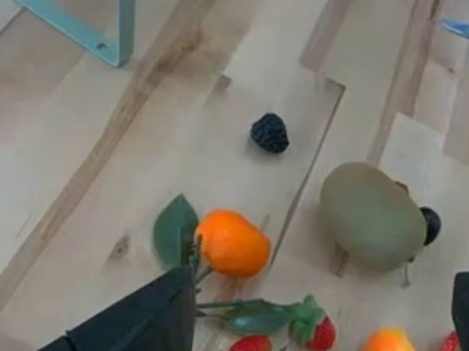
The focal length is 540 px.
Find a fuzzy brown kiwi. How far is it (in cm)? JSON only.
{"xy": [372, 216], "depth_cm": 31.3}
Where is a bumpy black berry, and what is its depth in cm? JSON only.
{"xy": [269, 131], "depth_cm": 35.6}
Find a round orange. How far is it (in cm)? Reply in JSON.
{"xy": [232, 242], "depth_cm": 28.5}
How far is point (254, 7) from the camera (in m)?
0.432
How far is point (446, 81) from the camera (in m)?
0.450
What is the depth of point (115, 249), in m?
0.305
